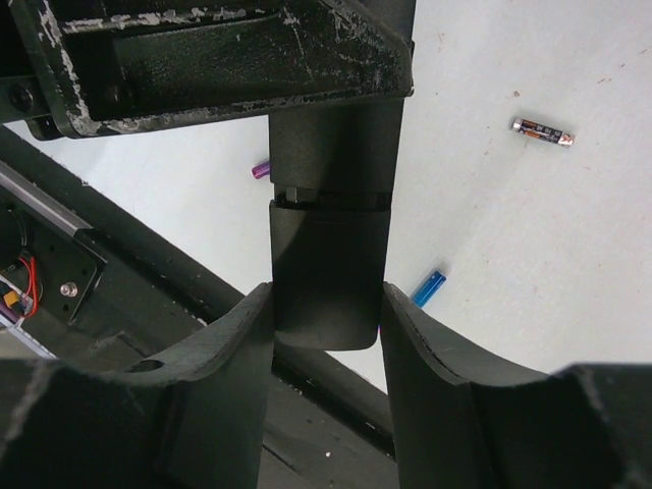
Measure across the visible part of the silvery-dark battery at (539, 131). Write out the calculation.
Actual span ≈ 4.4 cm
Opposite edges: (512, 123), (573, 142)
Span in pixels = √((573 − 512)² + (142 − 123)²) = 64 px
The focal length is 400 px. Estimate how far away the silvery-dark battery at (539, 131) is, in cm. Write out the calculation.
Distance = focal length × actual span ÷ span in pixels = 400 × 4.4 ÷ 64 = 27.5 cm
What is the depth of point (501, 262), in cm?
29.9
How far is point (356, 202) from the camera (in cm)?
12.6
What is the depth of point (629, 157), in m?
0.28
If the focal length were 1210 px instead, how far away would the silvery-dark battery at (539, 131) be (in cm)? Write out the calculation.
Distance = focal length × actual span ÷ span in pixels = 1210 × 4.4 ÷ 64 = 83.2 cm
